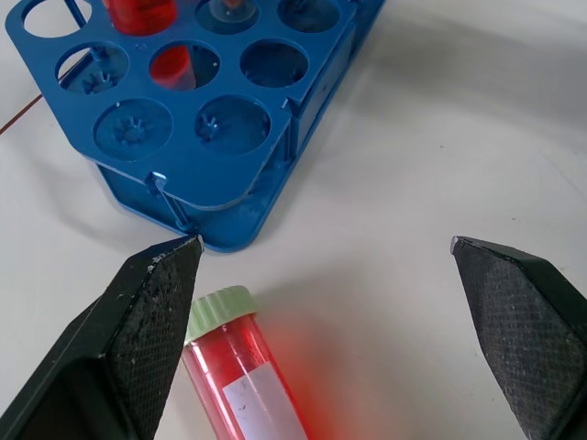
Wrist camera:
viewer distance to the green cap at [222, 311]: 12.9 centimeters
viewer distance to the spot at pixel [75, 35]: 14.6 centimeters
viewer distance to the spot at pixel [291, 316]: 15.3 centimeters
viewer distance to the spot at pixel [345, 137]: 19.0 centimeters
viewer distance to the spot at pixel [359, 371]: 14.5 centimeters
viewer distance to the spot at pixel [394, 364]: 14.5 centimeters
